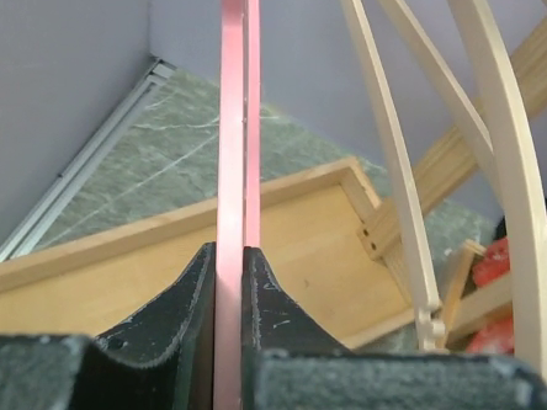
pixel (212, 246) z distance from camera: 5.4 in
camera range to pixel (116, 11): 24.4 in
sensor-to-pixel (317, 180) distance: 26.8 in
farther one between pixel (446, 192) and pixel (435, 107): pixel (435, 107)
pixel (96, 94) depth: 26.7 in
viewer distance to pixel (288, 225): 26.5 in
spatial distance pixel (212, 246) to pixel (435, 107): 22.5 in
